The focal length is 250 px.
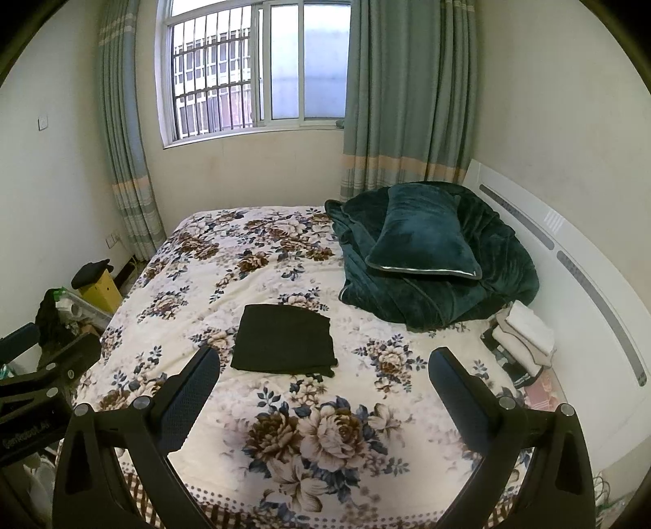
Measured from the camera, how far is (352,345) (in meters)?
0.742

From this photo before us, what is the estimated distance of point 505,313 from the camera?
87.0 centimetres

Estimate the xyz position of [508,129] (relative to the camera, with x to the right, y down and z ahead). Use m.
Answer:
(1.200, -0.964, 1.112)

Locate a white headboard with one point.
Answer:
(570, 252)

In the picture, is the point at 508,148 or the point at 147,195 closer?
the point at 508,148

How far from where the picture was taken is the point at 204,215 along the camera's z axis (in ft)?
5.517

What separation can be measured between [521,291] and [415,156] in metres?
1.246

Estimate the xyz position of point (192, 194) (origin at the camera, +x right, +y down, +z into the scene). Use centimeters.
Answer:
(-110.8, -67.9, 180.1)

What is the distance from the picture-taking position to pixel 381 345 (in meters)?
0.744

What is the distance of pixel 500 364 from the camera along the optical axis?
80.1 cm

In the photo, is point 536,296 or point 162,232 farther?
point 162,232

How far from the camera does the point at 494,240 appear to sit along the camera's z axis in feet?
3.342

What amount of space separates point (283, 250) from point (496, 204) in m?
1.374

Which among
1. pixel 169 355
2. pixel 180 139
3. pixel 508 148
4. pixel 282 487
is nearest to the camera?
pixel 282 487

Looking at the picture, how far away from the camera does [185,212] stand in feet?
6.202

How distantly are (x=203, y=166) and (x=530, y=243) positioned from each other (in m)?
2.292

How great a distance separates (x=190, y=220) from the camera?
1631 mm

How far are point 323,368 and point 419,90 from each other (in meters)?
1.830
